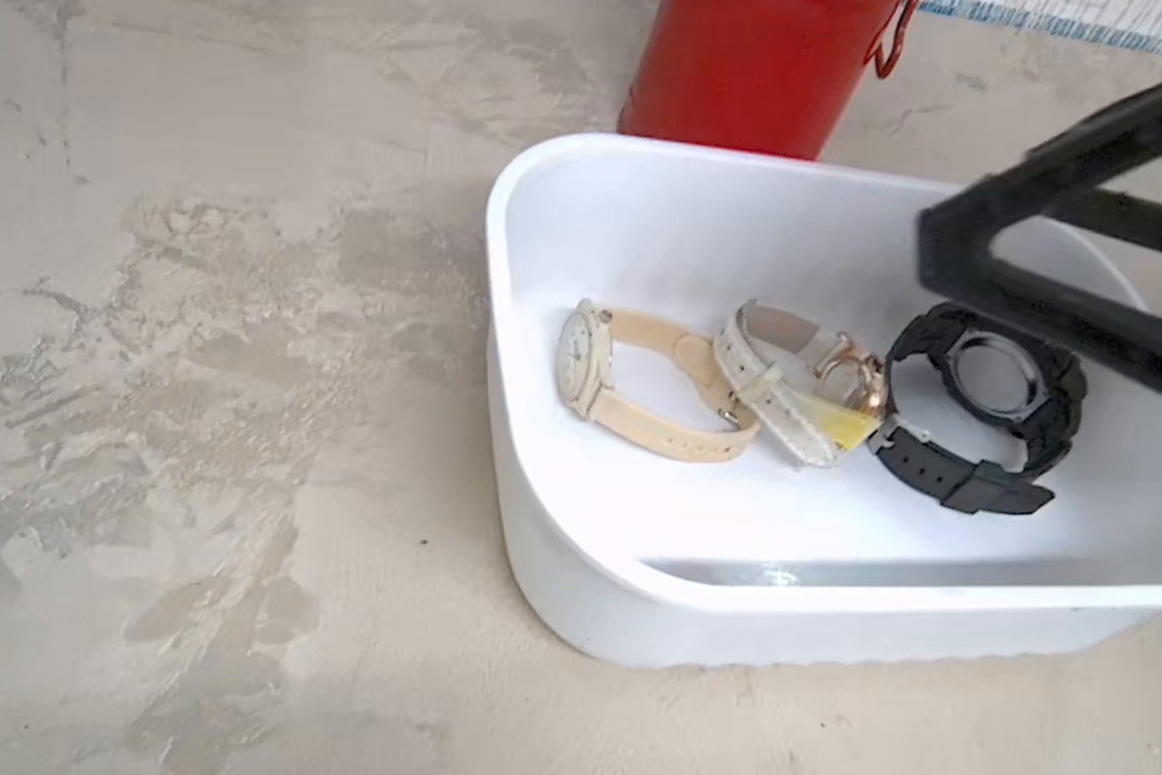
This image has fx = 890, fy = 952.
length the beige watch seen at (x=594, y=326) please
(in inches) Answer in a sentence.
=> It's about 3.1 in long.
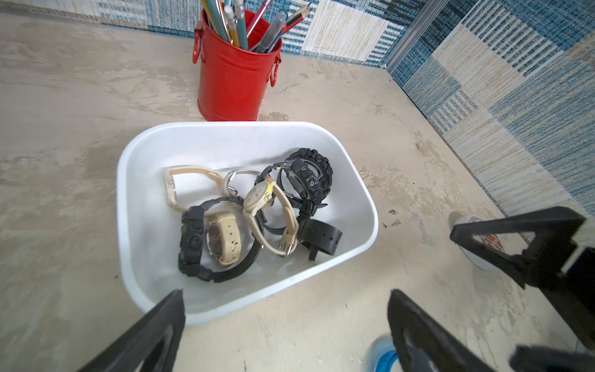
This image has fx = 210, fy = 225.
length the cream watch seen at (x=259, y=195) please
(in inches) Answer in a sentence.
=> It's about 2.8 in long.
